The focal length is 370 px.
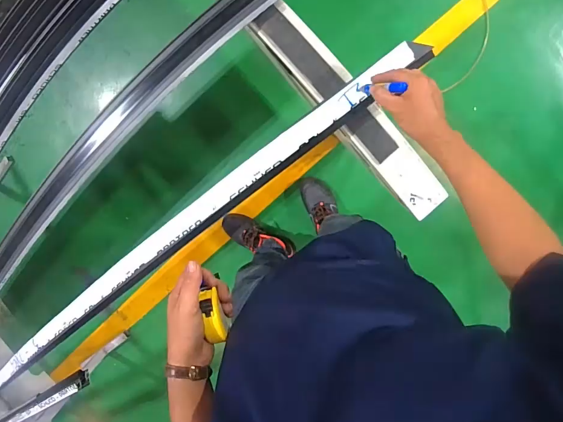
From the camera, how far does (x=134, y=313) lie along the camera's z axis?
1705 millimetres

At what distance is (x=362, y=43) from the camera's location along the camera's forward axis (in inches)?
52.95

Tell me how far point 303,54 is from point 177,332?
1.804ft

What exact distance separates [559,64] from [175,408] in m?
1.996

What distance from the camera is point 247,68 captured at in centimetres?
139.9

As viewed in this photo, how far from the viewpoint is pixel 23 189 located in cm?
174.3

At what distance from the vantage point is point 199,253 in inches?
62.36

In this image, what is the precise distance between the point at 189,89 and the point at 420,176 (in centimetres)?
105.7

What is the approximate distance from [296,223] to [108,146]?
942 mm

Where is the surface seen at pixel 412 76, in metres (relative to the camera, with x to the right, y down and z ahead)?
(0.192, -0.195, 0.499)

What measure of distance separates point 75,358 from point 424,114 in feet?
7.693

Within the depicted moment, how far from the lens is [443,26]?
1.319 metres

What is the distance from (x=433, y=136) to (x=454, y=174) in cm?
5.9

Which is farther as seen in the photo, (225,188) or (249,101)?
(249,101)

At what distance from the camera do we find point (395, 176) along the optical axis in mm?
726

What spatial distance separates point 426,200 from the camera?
73.0 centimetres

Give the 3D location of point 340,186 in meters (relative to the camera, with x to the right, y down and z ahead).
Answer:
(0.245, -0.099, 1.528)

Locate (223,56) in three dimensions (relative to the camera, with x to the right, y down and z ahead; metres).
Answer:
(-0.237, -0.610, 1.384)

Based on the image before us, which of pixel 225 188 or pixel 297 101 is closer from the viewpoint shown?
pixel 225 188

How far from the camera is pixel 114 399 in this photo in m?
1.991
